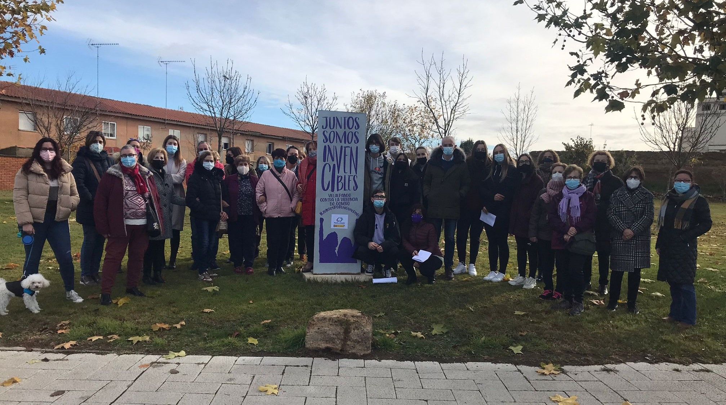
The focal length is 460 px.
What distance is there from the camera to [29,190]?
17.6 ft

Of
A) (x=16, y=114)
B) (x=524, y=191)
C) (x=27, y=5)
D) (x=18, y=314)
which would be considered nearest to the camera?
(x=18, y=314)

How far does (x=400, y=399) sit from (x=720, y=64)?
164 inches

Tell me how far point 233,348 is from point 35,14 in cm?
900

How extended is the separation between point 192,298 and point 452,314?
11.1ft

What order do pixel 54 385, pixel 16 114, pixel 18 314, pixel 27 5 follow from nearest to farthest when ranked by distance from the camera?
1. pixel 54 385
2. pixel 18 314
3. pixel 27 5
4. pixel 16 114

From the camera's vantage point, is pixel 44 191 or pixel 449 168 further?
pixel 449 168

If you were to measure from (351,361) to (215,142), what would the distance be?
1608 inches

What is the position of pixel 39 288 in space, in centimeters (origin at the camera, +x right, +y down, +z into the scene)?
(-375, 100, 531)

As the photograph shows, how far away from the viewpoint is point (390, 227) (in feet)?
23.4

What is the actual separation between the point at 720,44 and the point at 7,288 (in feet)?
27.0

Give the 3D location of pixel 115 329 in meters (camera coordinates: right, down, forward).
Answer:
(-2.61, 1.35, 4.83)

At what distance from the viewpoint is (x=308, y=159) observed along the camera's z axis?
7.61 m

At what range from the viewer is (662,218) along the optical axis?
562 cm

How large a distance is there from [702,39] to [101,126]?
36206 millimetres

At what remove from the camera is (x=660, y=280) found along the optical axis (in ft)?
17.9

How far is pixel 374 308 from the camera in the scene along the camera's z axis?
229 inches

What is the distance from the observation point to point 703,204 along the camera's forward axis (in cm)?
528

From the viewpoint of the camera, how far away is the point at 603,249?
20.9ft

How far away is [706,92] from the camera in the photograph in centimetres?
441

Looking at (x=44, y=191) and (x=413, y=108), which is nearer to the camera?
(x=44, y=191)

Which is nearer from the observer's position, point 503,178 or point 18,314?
point 18,314

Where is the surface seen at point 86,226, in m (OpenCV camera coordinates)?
(-3.91, 0.34, 6.47)
